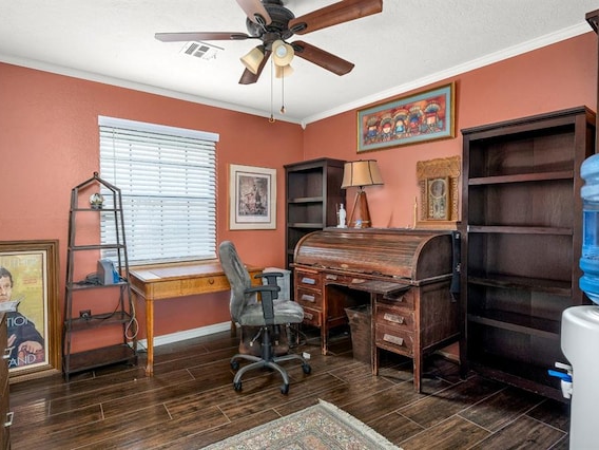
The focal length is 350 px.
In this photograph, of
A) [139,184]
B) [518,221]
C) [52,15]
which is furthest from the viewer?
[139,184]

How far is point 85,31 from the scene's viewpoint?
2.37 metres

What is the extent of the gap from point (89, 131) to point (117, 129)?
241 millimetres

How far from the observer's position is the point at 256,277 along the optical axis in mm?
3308

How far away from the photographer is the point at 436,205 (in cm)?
319

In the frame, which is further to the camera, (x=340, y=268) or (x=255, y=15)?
(x=340, y=268)

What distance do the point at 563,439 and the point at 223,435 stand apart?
6.24 feet

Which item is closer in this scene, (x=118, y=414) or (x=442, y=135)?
(x=118, y=414)

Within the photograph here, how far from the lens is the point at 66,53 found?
8.85 feet

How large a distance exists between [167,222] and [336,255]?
1751mm

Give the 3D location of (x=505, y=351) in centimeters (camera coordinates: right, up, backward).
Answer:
(162, -99, -280)

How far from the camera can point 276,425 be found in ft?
6.92

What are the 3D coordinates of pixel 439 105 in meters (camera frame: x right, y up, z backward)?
(1.25, 1.07, -3.17)

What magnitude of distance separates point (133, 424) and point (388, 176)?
9.72 feet

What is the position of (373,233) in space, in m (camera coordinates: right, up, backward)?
(0.67, -0.08, -3.18)

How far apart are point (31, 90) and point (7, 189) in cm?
82

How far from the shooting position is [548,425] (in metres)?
2.11

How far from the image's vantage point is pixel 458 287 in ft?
9.07

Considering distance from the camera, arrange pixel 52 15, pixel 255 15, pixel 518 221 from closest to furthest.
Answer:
pixel 255 15 < pixel 52 15 < pixel 518 221

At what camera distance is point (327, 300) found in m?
3.38

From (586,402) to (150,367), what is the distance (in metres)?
2.76

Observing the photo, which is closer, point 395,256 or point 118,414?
point 118,414

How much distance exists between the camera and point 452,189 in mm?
3102
